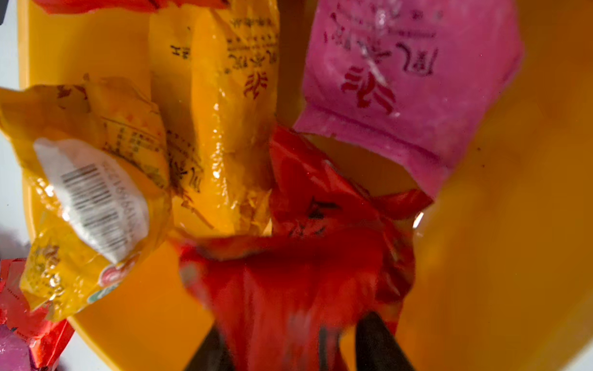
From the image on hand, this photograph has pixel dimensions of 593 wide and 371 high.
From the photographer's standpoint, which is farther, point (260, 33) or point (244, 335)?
point (260, 33)

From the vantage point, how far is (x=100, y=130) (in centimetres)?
10.1

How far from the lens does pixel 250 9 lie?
90 mm

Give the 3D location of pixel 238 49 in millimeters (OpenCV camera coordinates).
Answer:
(-17, -38, 92)

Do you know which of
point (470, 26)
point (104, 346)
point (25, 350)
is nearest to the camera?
point (470, 26)

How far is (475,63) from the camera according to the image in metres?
0.07

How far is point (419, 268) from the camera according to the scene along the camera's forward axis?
13.7 cm

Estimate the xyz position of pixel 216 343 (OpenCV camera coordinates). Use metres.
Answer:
(-0.019, 0.034, 0.080)

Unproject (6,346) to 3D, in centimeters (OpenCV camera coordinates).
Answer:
(-25.5, 13.0, 29.8)

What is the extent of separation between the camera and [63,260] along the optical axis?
10.8 cm

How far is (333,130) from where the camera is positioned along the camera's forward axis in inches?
3.59

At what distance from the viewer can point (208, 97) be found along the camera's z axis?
0.10m

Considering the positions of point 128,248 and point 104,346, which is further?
point 104,346

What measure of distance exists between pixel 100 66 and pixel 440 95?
4.55 inches

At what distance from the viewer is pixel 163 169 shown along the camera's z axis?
10.8 cm

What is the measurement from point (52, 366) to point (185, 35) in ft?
1.17

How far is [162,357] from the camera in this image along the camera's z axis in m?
0.14

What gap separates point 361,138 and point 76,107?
3.55 inches

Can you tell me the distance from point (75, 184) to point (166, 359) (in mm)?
90

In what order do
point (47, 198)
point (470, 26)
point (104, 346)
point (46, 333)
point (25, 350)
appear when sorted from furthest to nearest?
point (25, 350) > point (46, 333) > point (104, 346) > point (47, 198) > point (470, 26)

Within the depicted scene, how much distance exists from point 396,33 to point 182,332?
0.14 metres

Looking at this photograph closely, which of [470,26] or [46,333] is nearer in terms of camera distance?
[470,26]
